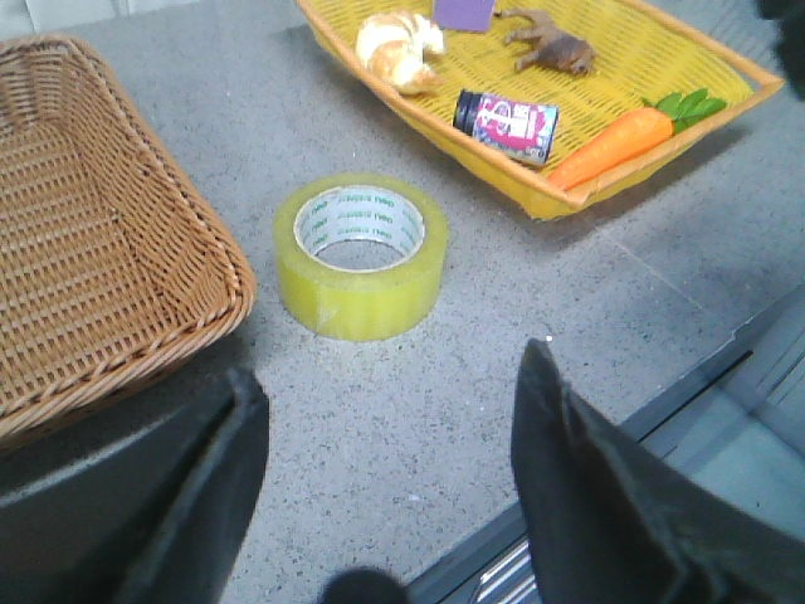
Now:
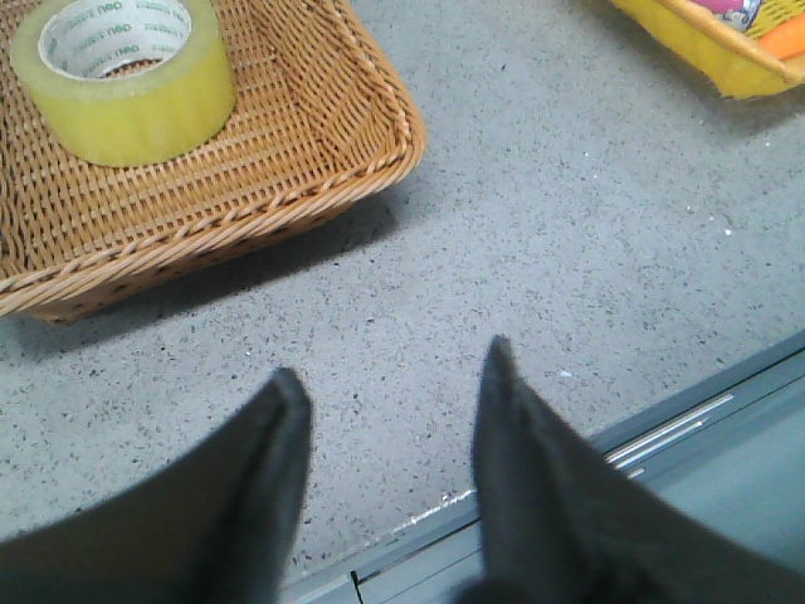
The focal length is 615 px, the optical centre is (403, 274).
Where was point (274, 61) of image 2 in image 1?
[116, 221]
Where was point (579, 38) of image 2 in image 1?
[408, 177]
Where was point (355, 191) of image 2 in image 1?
[184, 348]
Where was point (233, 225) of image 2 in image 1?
[53, 398]
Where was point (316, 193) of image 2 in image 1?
[143, 354]
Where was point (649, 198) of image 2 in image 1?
[479, 315]
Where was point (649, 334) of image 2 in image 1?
[488, 444]
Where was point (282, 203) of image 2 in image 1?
[107, 369]
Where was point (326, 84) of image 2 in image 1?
[164, 242]
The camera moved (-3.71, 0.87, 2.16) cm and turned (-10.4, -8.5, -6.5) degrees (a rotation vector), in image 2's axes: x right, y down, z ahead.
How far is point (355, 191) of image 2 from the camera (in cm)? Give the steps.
In image 1: (184, 348)
Lens distortion: small
With the camera's turn undone = (184, 348) rotated by (10.4, 8.5, 6.5) degrees = (282, 216)
Disparity in x = 282 - 355 = -73 px
Pixels from centre = 282 - 403 = -121 px
Depth = (focal length * move right - pixels from centre * move ahead) / disparity = (615 * (-3.71) - (-121) * 2.16) / (-73) = (-2281.65 - (-261.36)) / (-73) = -2020.29 / (-73) = 27.7 cm
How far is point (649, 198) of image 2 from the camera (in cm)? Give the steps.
In image 1: (479, 315)
Lens distortion: small
With the camera's turn undone = (479, 315) rotated by (10.4, 8.5, 6.5) degrees = (576, 217)
Disparity in x = 576 - 649 = -73 px
Pixels from centre = 576 - 403 = 173 px
Depth = (focal length * move right - pixels from centre * move ahead) / disparity = (615 * (-3.71) - 173 * 2.16) / (-73) = (-2281.65 - 373.68) / (-73) = -2655.33 / (-73) = 36.4 cm
